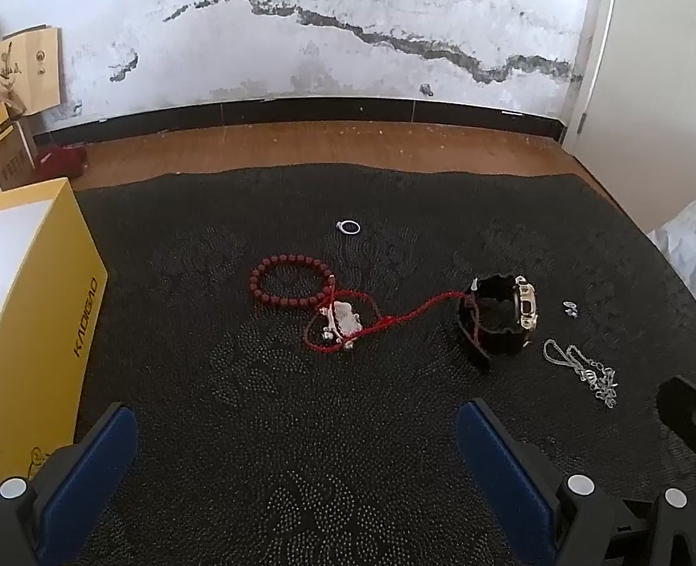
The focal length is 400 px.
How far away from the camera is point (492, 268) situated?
363 mm

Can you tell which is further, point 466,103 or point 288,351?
point 466,103

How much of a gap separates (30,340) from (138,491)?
11.5 centimetres

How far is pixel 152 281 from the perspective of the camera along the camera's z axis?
312mm

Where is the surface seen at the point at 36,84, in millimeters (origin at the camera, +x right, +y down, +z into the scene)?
(-1123, -764, 976)

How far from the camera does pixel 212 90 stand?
1.35 m

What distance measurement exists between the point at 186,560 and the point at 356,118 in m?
1.63

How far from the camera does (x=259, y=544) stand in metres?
0.19

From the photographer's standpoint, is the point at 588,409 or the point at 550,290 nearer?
the point at 588,409

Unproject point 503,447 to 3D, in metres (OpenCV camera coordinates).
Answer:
(0.039, 0.039, 0.085)

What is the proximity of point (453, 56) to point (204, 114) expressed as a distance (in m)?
1.06

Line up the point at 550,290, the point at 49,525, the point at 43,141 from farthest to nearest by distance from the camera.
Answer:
the point at 43,141 → the point at 550,290 → the point at 49,525

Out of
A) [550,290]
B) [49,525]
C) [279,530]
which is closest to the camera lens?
[49,525]

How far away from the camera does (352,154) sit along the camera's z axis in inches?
54.03

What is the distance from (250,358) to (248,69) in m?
1.40

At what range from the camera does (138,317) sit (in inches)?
11.21

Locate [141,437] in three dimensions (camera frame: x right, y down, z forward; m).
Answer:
(-0.134, 0.103, 0.220)

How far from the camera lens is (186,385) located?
0.825 feet

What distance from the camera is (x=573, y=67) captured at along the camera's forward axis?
1.46m

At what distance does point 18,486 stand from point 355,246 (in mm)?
328

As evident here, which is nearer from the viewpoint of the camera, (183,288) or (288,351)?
(288,351)

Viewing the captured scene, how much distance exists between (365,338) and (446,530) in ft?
0.50

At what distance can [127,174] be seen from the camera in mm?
1210
